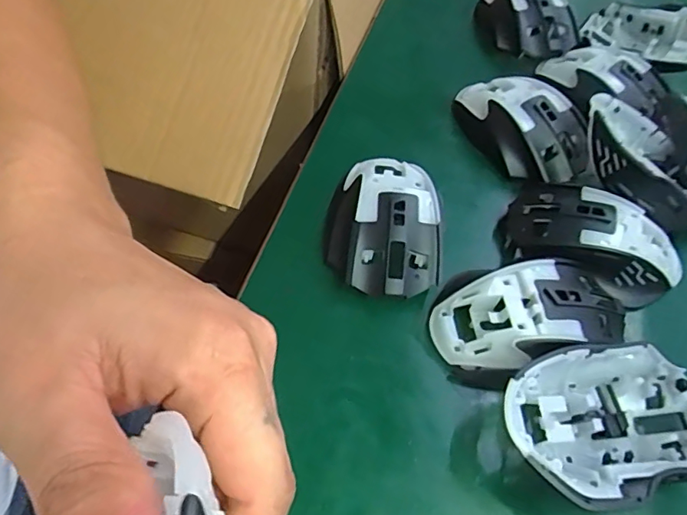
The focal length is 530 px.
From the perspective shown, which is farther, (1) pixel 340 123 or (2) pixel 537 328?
(1) pixel 340 123

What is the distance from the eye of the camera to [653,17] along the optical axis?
450 millimetres

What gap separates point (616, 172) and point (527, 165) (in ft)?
0.190

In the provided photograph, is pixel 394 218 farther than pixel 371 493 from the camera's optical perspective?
Yes

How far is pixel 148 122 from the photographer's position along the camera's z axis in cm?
37.4

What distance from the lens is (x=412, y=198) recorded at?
0.333 meters

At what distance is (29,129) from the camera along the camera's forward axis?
8.30 inches

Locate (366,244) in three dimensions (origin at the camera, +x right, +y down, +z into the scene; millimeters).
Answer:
(14, -8, 325)

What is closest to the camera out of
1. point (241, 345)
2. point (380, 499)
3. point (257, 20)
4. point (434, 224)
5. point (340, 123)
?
point (241, 345)

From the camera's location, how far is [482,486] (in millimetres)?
281

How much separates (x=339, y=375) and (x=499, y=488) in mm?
104

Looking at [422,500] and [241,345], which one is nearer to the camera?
[241,345]

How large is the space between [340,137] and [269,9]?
11.0 centimetres

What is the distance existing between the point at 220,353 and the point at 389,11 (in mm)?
462

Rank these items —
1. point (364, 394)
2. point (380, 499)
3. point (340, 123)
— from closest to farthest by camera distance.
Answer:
point (380, 499)
point (364, 394)
point (340, 123)

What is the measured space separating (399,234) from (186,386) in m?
0.195

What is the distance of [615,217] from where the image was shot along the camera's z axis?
1.080 ft

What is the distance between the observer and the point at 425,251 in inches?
12.73

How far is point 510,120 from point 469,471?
0.245 meters

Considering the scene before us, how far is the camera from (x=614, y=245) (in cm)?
32.4

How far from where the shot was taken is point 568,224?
1.104 feet

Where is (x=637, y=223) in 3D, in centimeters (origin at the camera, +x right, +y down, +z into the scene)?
(19.0, -2.2, 33.9)

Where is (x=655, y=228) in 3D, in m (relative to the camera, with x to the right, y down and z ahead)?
(0.202, -0.019, 0.342)
